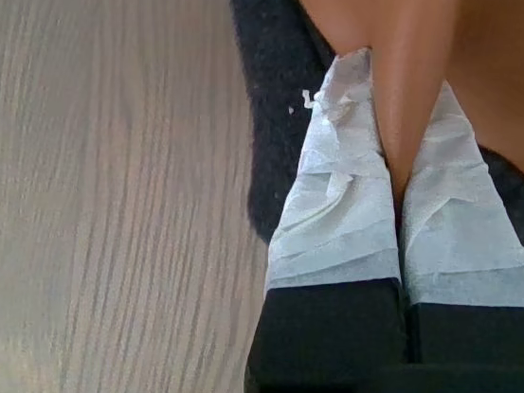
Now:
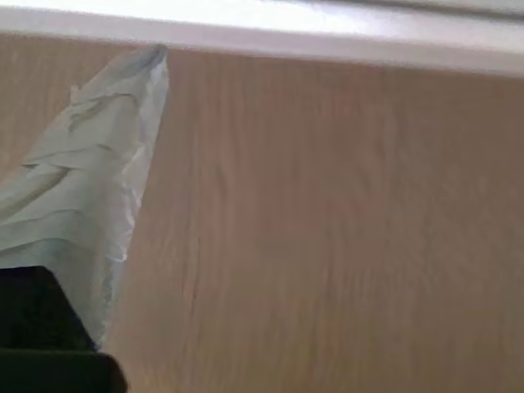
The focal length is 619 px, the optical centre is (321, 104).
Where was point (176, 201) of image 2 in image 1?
[70, 126]
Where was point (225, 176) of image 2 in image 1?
[131, 99]
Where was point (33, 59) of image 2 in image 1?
out of view
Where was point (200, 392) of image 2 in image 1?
[92, 373]
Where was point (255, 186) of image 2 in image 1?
[165, 112]
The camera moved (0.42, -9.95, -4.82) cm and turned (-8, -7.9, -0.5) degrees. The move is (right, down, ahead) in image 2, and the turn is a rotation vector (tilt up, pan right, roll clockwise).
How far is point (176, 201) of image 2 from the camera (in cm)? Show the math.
Same point in image 1: (70, 126)
Lens distortion: small
Without the rotation = (70, 126) rotated by (8, 7.9, 0.5) degrees = (164, 38)
Parallax in y = 38 - 201 = -163 px
Pixels from centre = 38 - 104 = -66 px
Depth = (focal length · move down - pixels from centre · move ahead) / parallax = (619 · (-9.95) - (-66) · (-4.82)) / (-163) = (-6159.05 - 318.12) / (-163) = -6477.17 / (-163) = 39.7 cm
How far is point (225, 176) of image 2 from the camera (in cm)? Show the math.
Same point in image 1: (131, 99)
Lens distortion: small
Without the rotation = (131, 99) rotated by (8, 7.9, 0.5) degrees = (220, 12)
Parallax in y = 12 - 176 = -164 px
Pixels from centre = 12 - 104 = -92 px
Depth = (focal length · move down - pixels from centre · move ahead) / parallax = (619 · (-9.95) - (-92) · (-4.82)) / (-164) = (-6159.05 - 443.44) / (-164) = -6602.49 / (-164) = 40.3 cm
